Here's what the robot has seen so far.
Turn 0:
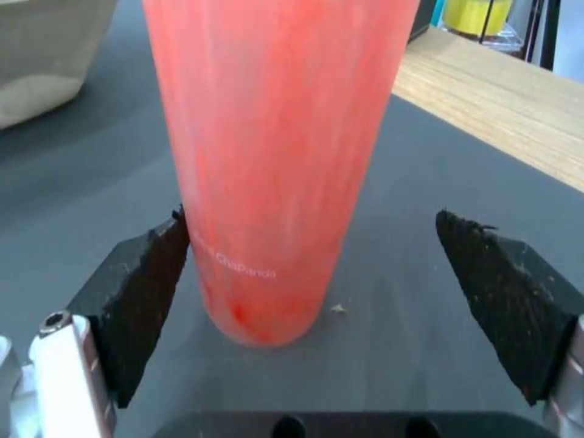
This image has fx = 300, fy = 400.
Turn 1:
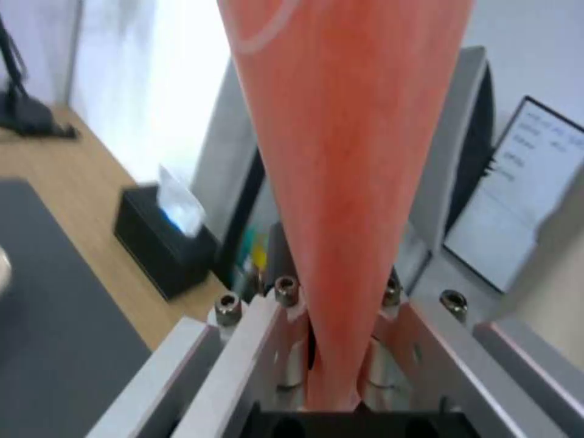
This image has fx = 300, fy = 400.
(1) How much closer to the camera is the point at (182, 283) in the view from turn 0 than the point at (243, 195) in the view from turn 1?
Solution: 73.2cm
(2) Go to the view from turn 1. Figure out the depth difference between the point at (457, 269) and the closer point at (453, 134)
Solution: 109.8cm
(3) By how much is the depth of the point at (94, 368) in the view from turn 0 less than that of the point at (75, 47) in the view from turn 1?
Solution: 82.8cm
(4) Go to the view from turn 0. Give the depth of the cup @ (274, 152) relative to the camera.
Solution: 6.6cm
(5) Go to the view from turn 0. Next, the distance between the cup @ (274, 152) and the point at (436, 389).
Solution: 11.4cm
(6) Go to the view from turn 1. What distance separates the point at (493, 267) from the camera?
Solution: 215.8cm
